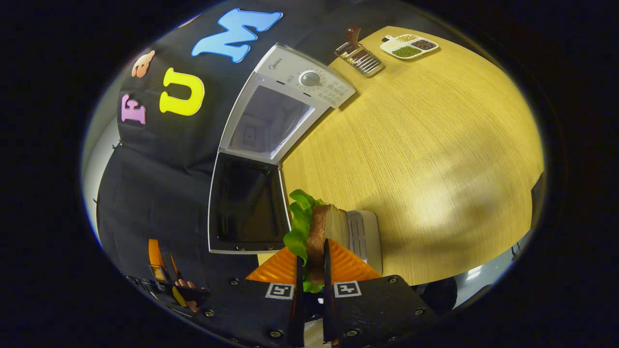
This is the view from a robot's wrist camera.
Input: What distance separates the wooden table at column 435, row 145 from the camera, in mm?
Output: 189 millimetres.
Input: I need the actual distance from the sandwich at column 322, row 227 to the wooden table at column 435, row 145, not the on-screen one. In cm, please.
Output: 23.1 centimetres.
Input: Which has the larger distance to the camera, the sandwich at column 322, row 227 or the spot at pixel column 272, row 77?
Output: The spot at pixel column 272, row 77.
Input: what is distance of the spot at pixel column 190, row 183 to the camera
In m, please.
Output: 0.937 metres.
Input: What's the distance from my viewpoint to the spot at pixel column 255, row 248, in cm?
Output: 30.8 centimetres.
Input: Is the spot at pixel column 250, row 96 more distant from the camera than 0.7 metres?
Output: Nope.
